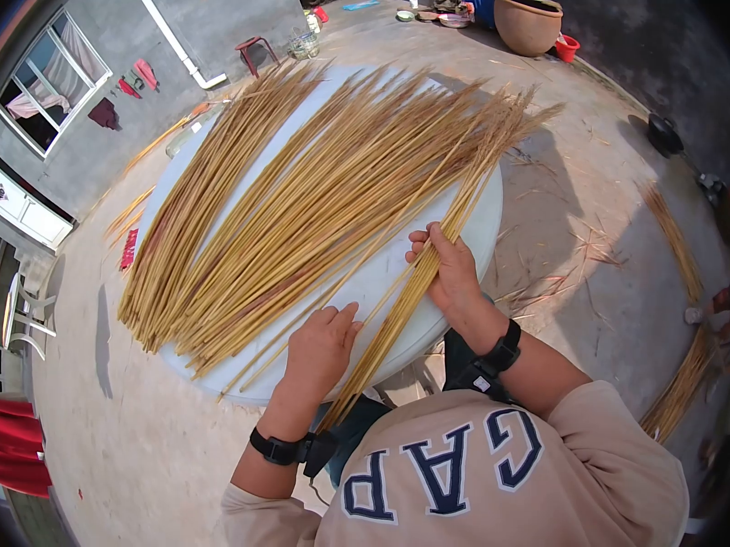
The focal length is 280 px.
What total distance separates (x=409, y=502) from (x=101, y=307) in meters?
2.321

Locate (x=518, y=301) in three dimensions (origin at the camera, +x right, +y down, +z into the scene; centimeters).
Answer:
(61.3, 11.1, 99.9)

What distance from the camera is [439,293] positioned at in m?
0.359

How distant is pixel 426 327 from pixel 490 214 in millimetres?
214

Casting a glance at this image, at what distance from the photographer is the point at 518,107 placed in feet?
1.276

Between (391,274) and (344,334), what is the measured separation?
0.434 feet

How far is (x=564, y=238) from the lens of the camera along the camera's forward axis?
107.6 cm

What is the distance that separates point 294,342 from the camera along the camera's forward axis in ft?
1.023

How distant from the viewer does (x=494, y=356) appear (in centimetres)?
31.8

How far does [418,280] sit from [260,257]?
255 mm

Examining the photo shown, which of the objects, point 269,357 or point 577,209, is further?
point 577,209

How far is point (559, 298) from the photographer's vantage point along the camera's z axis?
0.989 m

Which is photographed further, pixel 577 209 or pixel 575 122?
pixel 575 122

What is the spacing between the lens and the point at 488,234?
16.10 inches

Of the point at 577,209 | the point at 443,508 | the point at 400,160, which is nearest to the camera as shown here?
the point at 443,508

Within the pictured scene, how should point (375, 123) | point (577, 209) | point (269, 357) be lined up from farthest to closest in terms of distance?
point (577, 209), point (375, 123), point (269, 357)

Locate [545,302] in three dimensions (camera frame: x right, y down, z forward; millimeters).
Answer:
(755, 123, 991)

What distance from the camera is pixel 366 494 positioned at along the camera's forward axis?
0.221 meters

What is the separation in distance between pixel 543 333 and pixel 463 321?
81.6 centimetres

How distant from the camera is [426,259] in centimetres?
37.3

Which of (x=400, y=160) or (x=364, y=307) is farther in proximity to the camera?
(x=400, y=160)

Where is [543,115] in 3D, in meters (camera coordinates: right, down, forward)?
(0.417, -0.364, 0.475)

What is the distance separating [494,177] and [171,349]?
2.215 ft
